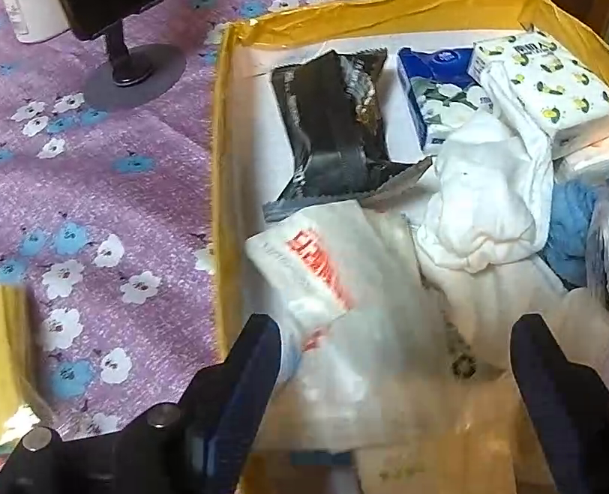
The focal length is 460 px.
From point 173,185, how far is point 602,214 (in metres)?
0.208

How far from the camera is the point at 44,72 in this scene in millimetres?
322

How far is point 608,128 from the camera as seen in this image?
191 mm

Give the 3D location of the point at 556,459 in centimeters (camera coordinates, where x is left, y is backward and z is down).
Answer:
(-4.5, -7.2, 4.2)

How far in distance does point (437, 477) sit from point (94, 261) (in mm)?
185

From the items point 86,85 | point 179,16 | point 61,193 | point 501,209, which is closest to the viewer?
point 501,209

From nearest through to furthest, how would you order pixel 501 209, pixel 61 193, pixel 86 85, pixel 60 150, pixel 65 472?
pixel 65 472, pixel 501 209, pixel 61 193, pixel 60 150, pixel 86 85

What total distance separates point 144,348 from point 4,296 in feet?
0.260

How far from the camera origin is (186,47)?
326 millimetres

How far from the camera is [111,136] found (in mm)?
273

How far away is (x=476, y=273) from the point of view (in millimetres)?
171

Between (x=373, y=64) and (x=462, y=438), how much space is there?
20.3cm

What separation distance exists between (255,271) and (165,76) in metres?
0.187

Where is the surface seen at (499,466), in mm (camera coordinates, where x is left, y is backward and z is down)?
(-57, -123, 70)

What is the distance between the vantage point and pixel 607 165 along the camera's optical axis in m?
0.189

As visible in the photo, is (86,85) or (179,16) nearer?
(86,85)

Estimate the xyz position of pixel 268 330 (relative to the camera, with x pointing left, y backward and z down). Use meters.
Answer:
(0.009, -0.115, 0.021)

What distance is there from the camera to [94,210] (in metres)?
0.237

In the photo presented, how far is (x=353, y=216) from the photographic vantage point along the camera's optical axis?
175 mm

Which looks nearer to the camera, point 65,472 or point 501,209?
point 65,472

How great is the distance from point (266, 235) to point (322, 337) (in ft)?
0.241

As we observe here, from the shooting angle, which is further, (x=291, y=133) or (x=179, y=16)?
(x=179, y=16)

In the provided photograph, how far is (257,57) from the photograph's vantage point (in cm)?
27.8
